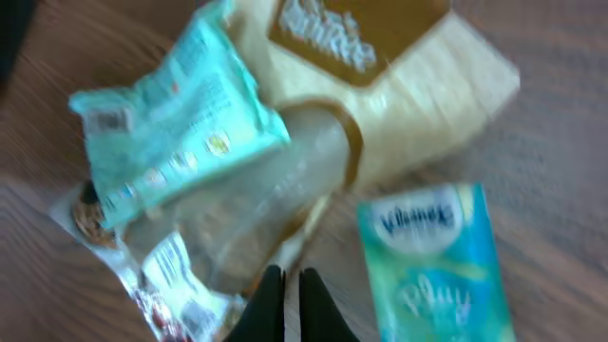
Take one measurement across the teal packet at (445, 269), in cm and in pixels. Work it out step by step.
Real size ≈ 4.8 cm
Edge pixels: (371, 285), (497, 259)
Size in pixels = √((497 - 371)² + (285 - 259)²) = 129 px
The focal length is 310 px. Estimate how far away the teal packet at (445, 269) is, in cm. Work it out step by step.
Depth = focal length × real size / size in pixels = 310 × 4.8 / 129 = 11.5 cm
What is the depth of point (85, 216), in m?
0.182
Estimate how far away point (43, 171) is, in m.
0.254
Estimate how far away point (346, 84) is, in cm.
12.4
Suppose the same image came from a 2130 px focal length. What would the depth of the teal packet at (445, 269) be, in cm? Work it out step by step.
Depth = focal length × real size / size in pixels = 2130 × 4.8 / 129 = 79.3 cm
